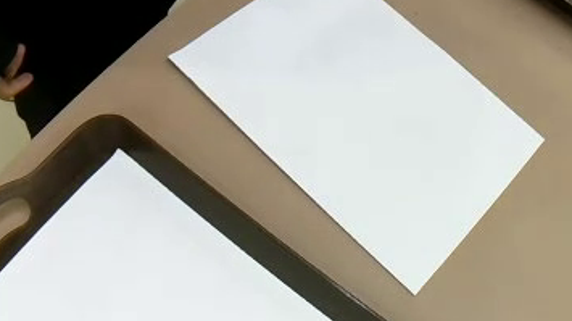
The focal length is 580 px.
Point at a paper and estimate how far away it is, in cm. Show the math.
Location: (405, 149)
Edges: (250, 5), (479, 217)
Size in pixels = √((479 - 250)² + (217 - 5)²) = 312 px
True size ≈ 28.9 cm
Distance from the camera = focal length × true size / size in pixels = 580 × 28.9 / 312 = 53.7 cm
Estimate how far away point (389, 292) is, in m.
0.45
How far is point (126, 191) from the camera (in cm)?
43.3
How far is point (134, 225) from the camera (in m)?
0.42
